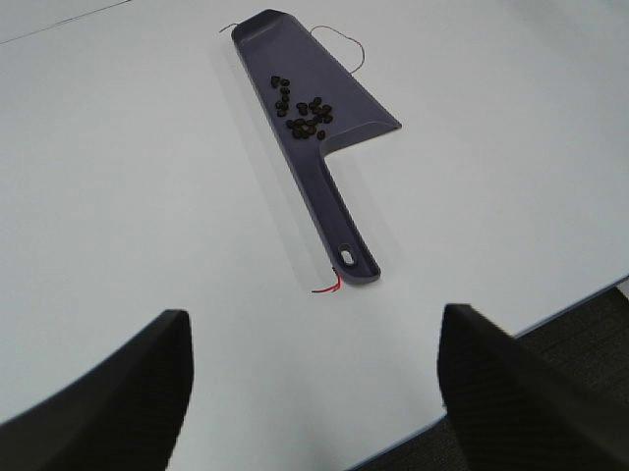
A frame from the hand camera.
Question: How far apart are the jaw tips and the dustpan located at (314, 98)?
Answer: 15.0 inches.

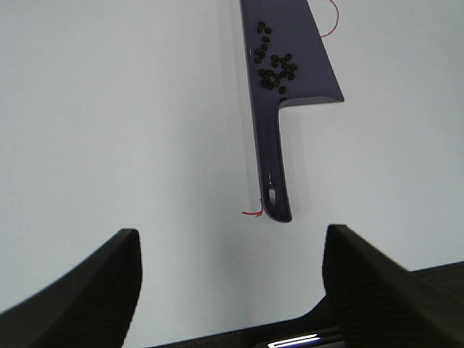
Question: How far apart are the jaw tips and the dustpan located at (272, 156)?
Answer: 12.0 inches.

